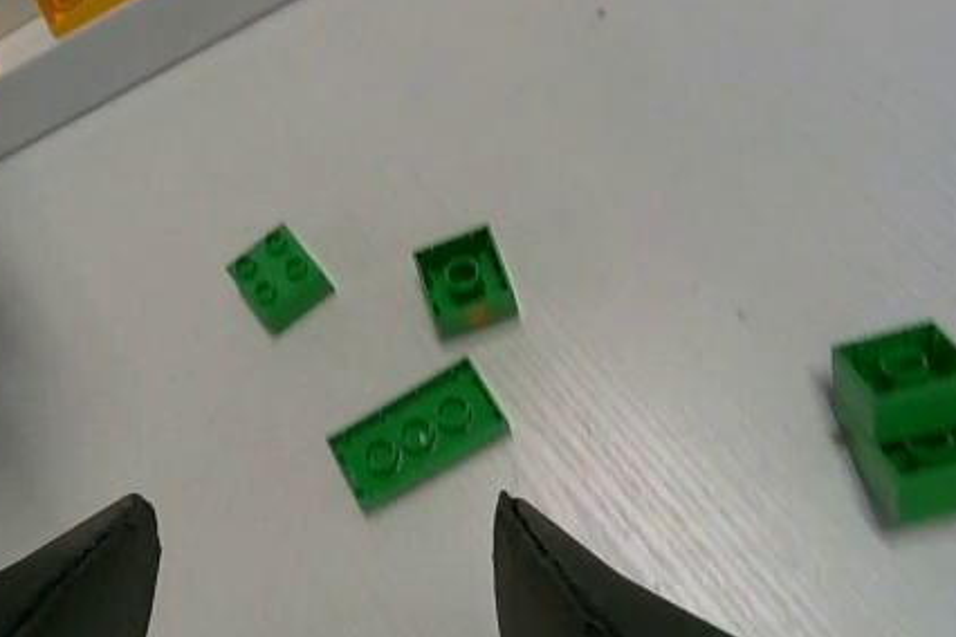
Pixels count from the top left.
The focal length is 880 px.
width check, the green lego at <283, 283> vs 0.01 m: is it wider Yes.
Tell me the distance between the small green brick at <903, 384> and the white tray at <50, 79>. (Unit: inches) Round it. 15 in.
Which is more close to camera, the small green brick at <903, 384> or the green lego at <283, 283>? The small green brick.
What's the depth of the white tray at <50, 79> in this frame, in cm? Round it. 42 cm.
